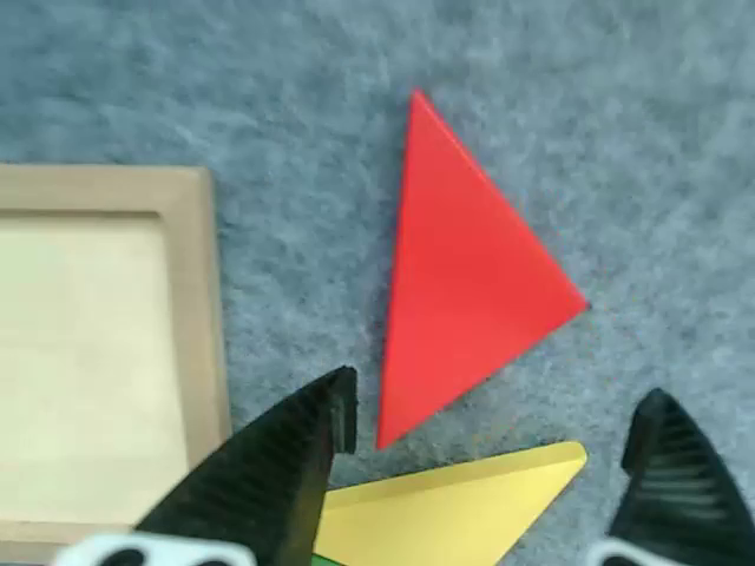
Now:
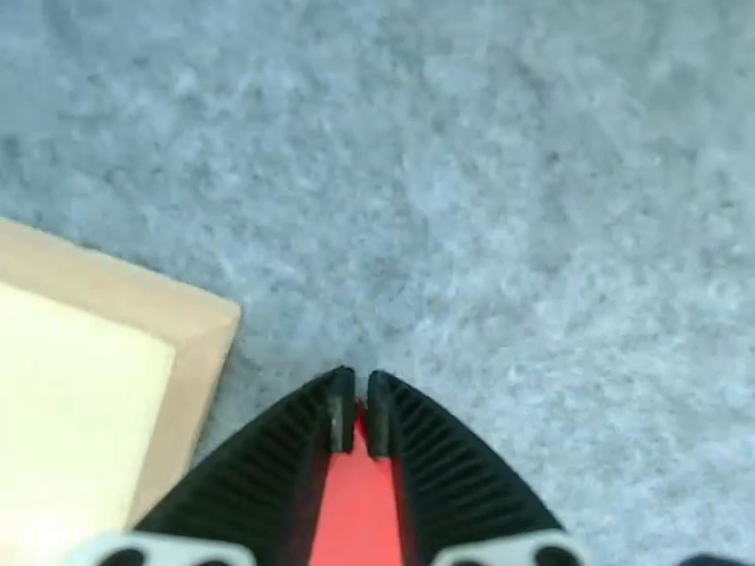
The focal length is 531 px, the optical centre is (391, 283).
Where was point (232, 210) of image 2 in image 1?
[173, 78]
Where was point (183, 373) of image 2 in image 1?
[185, 241]
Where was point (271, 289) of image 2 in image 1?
[232, 142]
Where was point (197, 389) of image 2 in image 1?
[202, 253]
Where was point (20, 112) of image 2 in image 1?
out of view
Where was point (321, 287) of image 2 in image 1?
[271, 122]
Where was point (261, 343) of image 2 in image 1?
[245, 201]
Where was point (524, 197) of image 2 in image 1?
out of view
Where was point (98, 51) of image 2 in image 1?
out of view
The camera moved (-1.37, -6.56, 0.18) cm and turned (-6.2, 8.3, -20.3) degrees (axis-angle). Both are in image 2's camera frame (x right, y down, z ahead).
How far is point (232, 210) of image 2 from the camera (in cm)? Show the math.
In image 1: (173, 78)
Lens distortion: small
Without the rotation = (173, 78) rotated by (6.2, -8.3, 20.3) degrees = (171, -93)
Parallax in y = -93 - 210 = -303 px
Pixels from centre = -93 - 283 = -376 px
Depth = (focal length * move down - pixels from centre * move ahead) / parallax = (531 * (-6.56) - (-376) * 0.18) / (-303) = (-3483.36 - (-67.68)) / (-303) = -3415.68 / (-303) = 11.3 cm
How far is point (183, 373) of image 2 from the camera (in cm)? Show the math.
In image 1: (185, 241)
Lens distortion: small
Without the rotation = (185, 241) rotated by (6.2, -8.3, 20.3) degrees = (128, 89)
Parallax in y = 89 - 373 = -284 px
Pixels from centre = 89 - 283 = -194 px
Depth = (focal length * move down - pixels from centre * move ahead) / parallax = (531 * (-6.56) - (-194) * 0.18) / (-284) = (-3483.36 - (-34.92)) / (-284) = -3448.44 / (-284) = 12.1 cm
